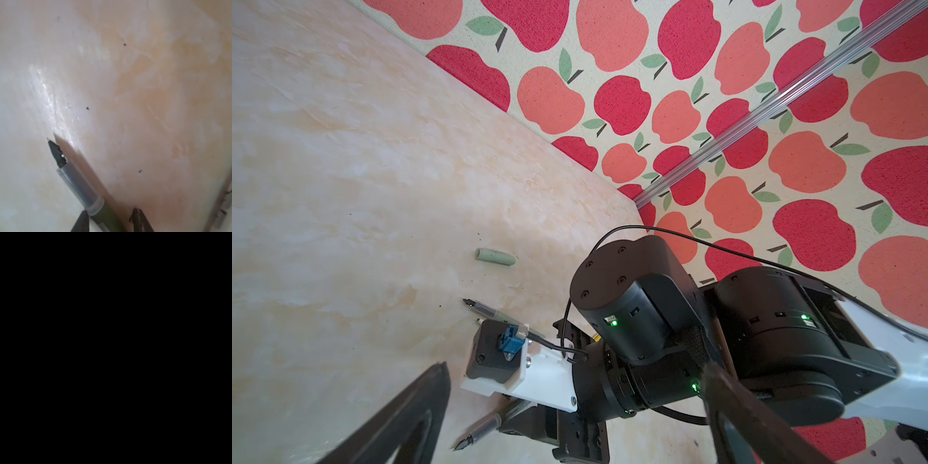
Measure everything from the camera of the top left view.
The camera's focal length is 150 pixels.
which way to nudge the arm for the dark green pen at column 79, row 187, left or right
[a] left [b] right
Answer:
a
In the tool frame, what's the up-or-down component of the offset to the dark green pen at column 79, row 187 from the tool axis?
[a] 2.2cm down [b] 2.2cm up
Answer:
b
